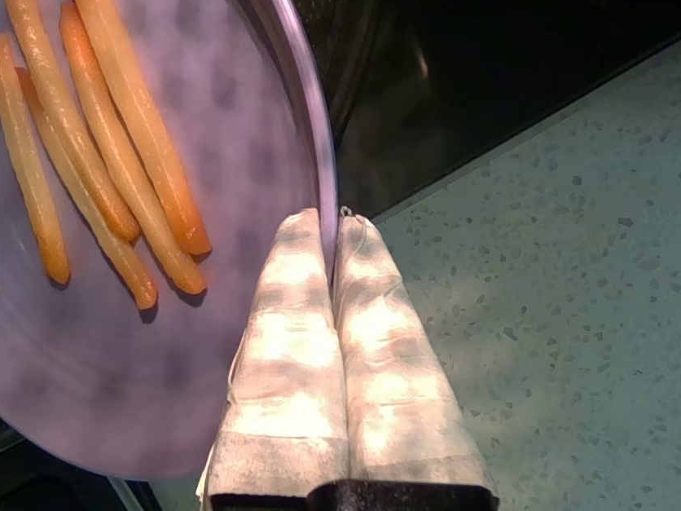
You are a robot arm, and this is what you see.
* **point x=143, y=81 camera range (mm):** 149
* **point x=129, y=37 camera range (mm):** 148
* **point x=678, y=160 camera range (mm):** 164
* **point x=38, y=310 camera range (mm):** 180
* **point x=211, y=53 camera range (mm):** 144
